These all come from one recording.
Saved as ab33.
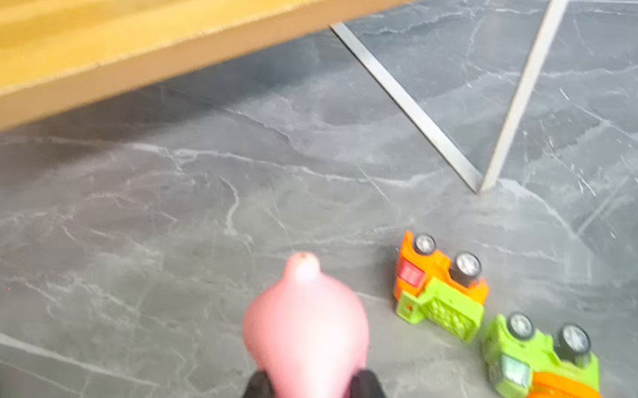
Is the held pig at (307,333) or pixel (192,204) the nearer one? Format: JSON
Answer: {"value": "held pig at (307,333)"}
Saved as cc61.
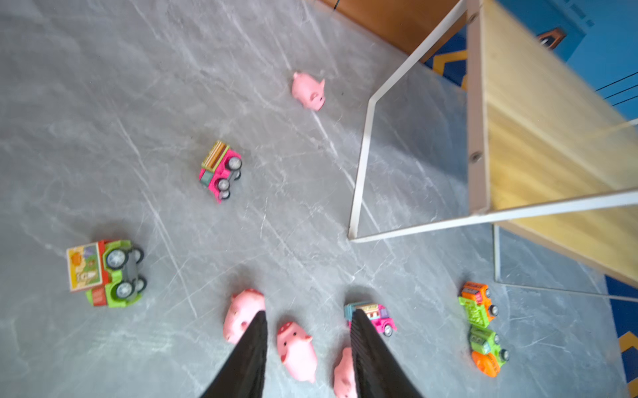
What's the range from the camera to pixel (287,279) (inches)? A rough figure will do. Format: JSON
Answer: {"value_in": 9}
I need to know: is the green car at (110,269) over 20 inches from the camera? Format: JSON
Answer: {"value": false}
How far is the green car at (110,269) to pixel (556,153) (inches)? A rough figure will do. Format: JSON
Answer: {"value_in": 14}
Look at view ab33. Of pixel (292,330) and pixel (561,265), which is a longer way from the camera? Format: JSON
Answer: {"value": "pixel (561,265)"}
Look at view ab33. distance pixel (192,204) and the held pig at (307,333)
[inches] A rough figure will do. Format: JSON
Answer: {"value_in": 9}
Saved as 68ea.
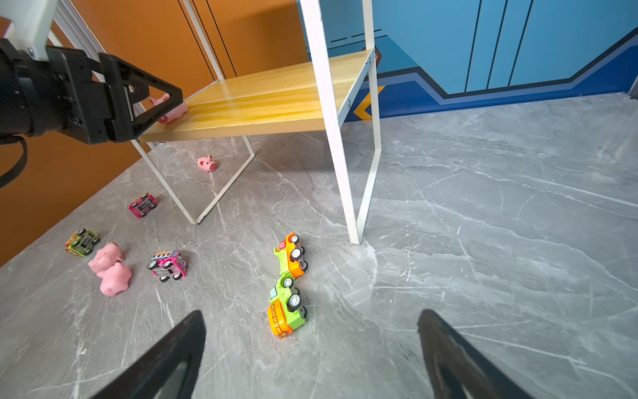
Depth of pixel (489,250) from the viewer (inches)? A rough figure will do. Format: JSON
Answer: {"value_in": 9}
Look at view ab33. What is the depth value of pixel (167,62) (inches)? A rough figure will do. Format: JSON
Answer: {"value_in": 5}
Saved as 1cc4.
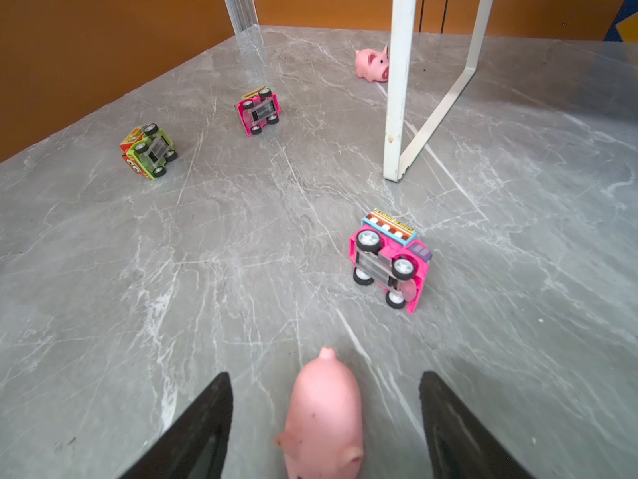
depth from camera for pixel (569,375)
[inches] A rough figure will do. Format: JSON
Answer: {"value_in": 5}
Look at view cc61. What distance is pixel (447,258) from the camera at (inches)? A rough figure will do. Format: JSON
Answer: {"value_in": 13}
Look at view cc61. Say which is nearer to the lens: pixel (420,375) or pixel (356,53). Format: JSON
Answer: {"value": "pixel (420,375)"}
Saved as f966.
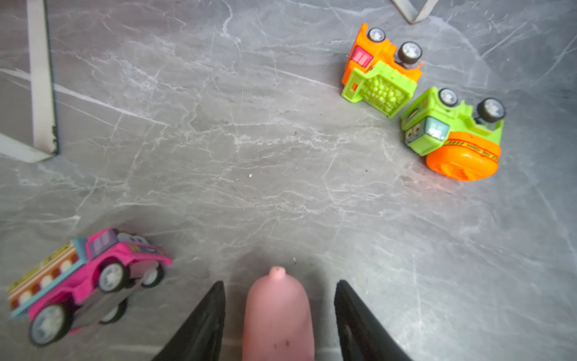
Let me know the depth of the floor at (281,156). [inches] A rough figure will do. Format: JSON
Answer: {"value_in": 5}
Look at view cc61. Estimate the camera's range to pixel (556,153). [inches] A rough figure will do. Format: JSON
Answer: {"value_in": 7}
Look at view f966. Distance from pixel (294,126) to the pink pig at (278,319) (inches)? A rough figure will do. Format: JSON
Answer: {"value_in": 4}
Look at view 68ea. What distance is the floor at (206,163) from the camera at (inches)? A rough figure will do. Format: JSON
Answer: {"value_in": 20}
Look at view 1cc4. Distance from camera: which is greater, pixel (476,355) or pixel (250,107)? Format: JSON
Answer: {"value": "pixel (250,107)"}
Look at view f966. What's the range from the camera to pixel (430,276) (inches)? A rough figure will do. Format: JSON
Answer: {"value_in": 4}
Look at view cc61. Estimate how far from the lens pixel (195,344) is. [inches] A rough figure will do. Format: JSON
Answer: {"value_in": 8}
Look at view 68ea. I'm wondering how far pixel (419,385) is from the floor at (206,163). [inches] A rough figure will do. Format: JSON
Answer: {"value_in": 20}
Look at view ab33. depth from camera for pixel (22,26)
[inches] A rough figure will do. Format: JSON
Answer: {"value_in": 5}
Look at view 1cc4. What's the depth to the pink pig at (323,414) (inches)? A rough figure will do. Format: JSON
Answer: {"value_in": 4}
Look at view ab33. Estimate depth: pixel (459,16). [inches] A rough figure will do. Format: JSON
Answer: {"value_in": 17}
